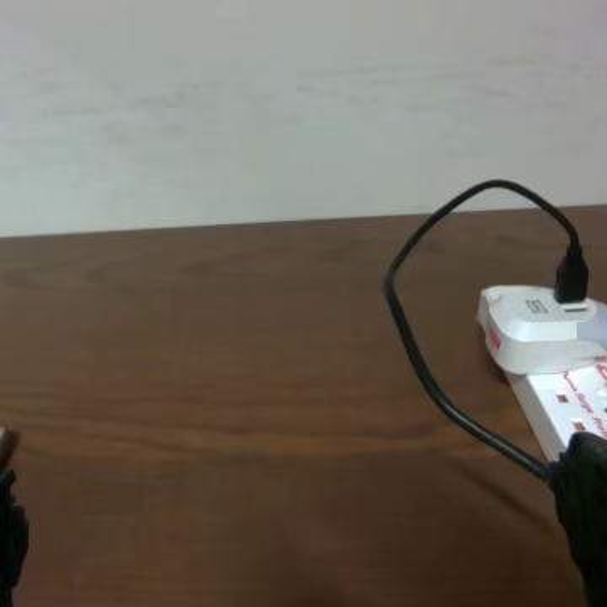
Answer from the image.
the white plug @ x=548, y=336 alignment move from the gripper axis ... 16.1 cm to the right, 7.7 cm down
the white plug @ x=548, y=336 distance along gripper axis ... 20.5 cm
